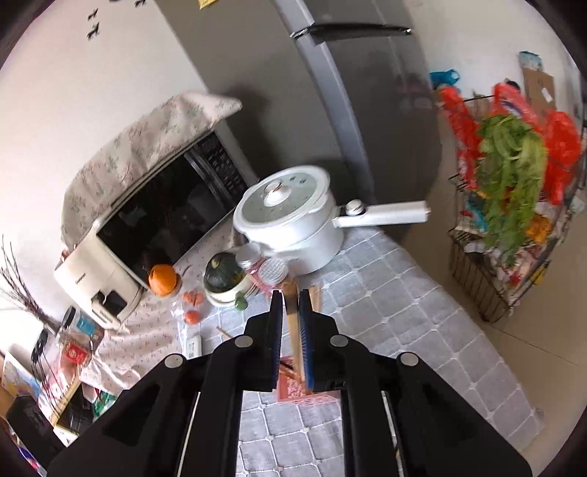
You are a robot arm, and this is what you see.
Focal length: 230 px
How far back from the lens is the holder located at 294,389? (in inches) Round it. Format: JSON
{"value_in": 11}
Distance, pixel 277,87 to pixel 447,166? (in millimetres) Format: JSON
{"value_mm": 1096}
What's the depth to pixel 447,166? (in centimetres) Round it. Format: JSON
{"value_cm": 104}
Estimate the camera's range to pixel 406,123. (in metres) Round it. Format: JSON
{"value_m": 0.64}
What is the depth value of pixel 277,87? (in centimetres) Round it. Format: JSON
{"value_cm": 53}
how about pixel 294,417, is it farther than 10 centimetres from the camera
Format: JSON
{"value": true}
